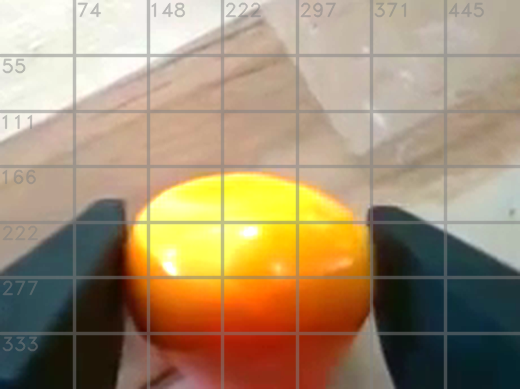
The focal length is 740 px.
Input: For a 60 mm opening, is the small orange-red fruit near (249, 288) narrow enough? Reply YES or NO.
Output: YES
